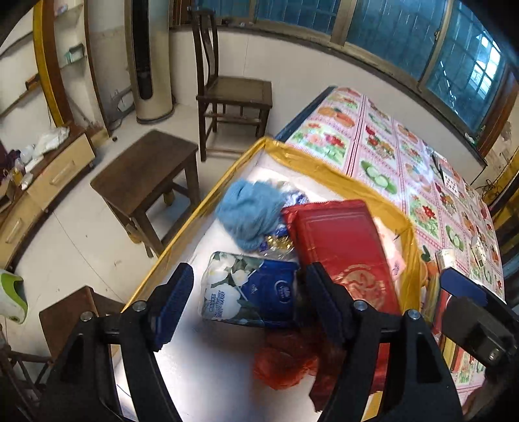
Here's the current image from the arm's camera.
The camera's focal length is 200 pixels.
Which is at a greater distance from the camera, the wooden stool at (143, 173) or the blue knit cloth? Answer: the wooden stool
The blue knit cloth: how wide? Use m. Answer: ~0.048 metres
